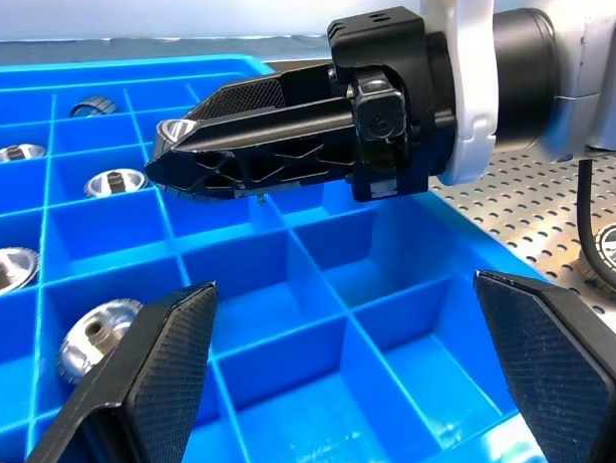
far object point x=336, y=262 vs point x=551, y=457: point x=336, y=262
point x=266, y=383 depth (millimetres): 160
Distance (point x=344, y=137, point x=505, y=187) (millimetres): 280
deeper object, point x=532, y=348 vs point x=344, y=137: point x=344, y=137
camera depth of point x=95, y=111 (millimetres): 261
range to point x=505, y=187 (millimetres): 349
